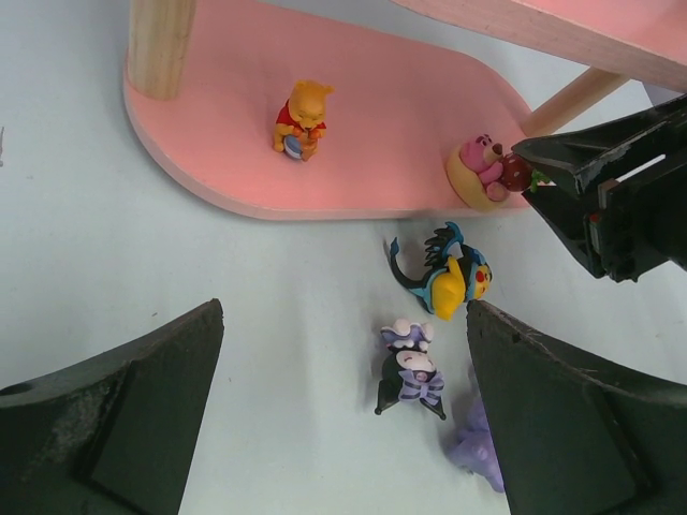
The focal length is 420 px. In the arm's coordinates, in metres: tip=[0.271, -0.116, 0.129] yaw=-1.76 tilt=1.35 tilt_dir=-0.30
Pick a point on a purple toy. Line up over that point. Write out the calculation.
Purple toy: pixel (478, 451)
Going straight down, the gripper lands at: (251, 369)
Gap right in the picture ≈ 0.141 m
Gap up in the picture ≈ -0.045 m
Picture right, in the arm's axes = (cos(yaw), sin(yaw)) = (cos(-1.76), sin(-1.76)) = (-0.188, -0.982)
Picture up, in the arm's axes = (-sin(yaw), cos(yaw)) = (0.982, -0.188)
Move = gap right · picture right + gap up · picture up = 0.141 · (-0.188, -0.982) + (-0.045) · (0.982, -0.188) = (-0.071, -0.130) m
Target = tip + move = (0.271, -0.116) + (-0.071, -0.130) = (0.200, -0.246) m
Length of the move = √((-0.071)² + (-0.130)²) = 0.148 m
Lined up before the move (within 0.02 m)? 0.148 ≥ 0.02, so no
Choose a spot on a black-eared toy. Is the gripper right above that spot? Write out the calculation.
Black-eared toy: pixel (413, 365)
Going straight down, the gripper lands at: (251, 369)
Gap right in the picture ≈ 0.095 m
Gap up in the picture ≈ 0.005 m
Picture right, in the arm's axes = (cos(yaw), sin(yaw)) = (cos(-1.76), sin(-1.76)) = (-0.188, -0.982)
Picture up, in the arm's axes = (-sin(yaw), cos(yaw)) = (0.982, -0.188)
Move = gap right · picture right + gap up · picture up = 0.095 · (-0.188, -0.982) + 0.005 · (0.982, -0.188) = (-0.013, -0.094) m
Target = tip + move = (0.271, -0.116) + (-0.013, -0.094) = (0.258, -0.210) m
Length of the move = √((-0.013)² + (-0.094)²) = 0.095 m
Lined up (within 0.02 m)? 0.095 ≥ 0.02, so no
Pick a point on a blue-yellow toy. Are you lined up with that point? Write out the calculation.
Blue-yellow toy: pixel (451, 278)
Going straight down, the gripper lands at: (251, 369)
Gap right in the picture ≈ 0.130 m
Gap up in the picture ≈ 0.069 m
Picture right, in the arm's axes = (cos(yaw), sin(yaw)) = (cos(-1.76), sin(-1.76)) = (-0.188, -0.982)
Picture up, in the arm's axes = (-sin(yaw), cos(yaw)) = (0.982, -0.188)
Move = gap right · picture right + gap up · picture up = 0.130 · (-0.188, -0.982) + 0.069 · (0.982, -0.188) = (0.043, -0.141) m
Target = tip + move = (0.271, -0.116) + (0.043, -0.141) = (0.314, -0.257) m
Length of the move = √(0.043² + (-0.141)²) = 0.147 m
Lined up (within 0.02 m)? 0.147 ≥ 0.02, so no
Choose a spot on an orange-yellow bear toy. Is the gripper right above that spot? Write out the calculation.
Orange-yellow bear toy: pixel (301, 118)
Going straight down, the gripper lands at: (251, 369)
Gap right in the picture ≈ -0.001 m
Gap up in the picture ≈ 0.136 m
Picture right, in the arm's axes = (cos(yaw), sin(yaw)) = (cos(-1.76), sin(-1.76)) = (-0.188, -0.982)
Picture up, in the arm's axes = (-sin(yaw), cos(yaw)) = (0.982, -0.188)
Move = gap right · picture right + gap up · picture up = -0.001 · (-0.188, -0.982) + 0.136 · (0.982, -0.188) = (0.134, -0.025) m
Target = tip + move = (0.271, -0.116) + (0.134, -0.025) = (0.405, -0.141) m
Length of the move = √(0.134² + (-0.025)²) = 0.136 m
Lined up (within 0.02 m)? 0.136 ≥ 0.02, so no
